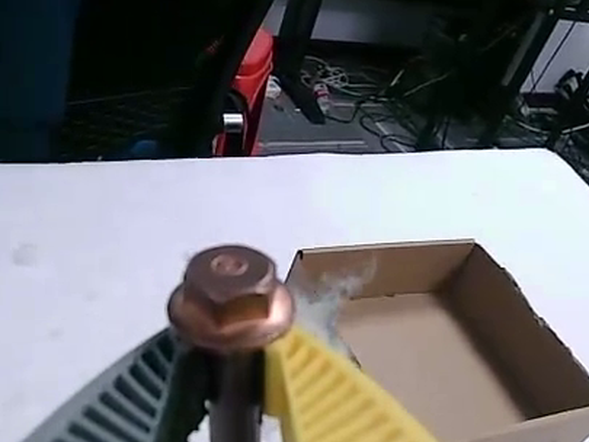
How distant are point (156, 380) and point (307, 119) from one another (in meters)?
2.03

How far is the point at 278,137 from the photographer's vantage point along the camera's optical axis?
6.430 feet

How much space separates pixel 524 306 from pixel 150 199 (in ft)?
0.91

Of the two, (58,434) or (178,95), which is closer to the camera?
(58,434)

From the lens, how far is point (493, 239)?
1.935 ft

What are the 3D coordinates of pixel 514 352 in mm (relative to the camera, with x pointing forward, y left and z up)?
(450, -148, -89)

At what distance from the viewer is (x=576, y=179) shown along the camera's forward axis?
740 mm

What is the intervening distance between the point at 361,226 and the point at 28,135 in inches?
11.61

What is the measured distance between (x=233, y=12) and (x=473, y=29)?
5.589 ft

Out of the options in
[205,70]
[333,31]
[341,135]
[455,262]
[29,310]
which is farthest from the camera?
[333,31]

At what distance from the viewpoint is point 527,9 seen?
7.181 feet

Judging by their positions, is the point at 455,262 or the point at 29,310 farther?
the point at 455,262

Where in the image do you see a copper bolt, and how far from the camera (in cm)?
(234, 372), 11.5 cm

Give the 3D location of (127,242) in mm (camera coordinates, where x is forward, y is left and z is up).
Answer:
(450, 116, -15)

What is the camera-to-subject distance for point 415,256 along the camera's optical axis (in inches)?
18.01

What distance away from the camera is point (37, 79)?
0.53 m

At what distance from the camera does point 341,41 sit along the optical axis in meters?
2.45

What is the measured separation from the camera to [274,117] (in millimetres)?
2052
